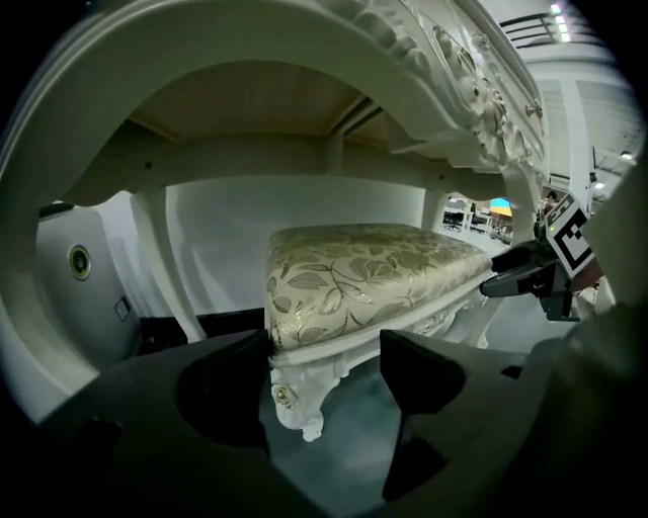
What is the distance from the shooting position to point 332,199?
1.518ft

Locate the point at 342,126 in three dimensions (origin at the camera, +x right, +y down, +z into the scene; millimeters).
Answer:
(32, -251, 242)

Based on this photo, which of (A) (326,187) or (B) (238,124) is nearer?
(B) (238,124)

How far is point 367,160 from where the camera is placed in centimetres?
38.1

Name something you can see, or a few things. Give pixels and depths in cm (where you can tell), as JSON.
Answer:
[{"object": "gold leaf-patterned cushion", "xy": [365, 268]}, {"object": "plain white wall panel", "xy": [227, 243], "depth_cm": 40.4}, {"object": "ornate white table", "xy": [254, 61]}, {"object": "hard white rail", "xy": [343, 346]}]

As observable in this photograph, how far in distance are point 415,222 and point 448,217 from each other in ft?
16.225

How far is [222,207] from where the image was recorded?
36.4 cm

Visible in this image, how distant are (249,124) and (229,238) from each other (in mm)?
301

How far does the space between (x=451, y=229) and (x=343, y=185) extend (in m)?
4.933

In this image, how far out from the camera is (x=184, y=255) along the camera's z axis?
1.202 feet

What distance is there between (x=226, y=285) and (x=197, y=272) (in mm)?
101

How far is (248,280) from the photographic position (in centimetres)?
46.6

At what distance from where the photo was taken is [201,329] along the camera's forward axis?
411mm

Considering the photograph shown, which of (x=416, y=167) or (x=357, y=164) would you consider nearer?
(x=357, y=164)

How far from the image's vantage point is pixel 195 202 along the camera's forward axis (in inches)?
13.07

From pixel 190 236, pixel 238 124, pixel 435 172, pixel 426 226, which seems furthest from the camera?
pixel 426 226

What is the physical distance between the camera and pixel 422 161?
0.425 metres

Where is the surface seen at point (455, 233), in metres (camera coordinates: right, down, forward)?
(3.629, -0.661, 3.535)
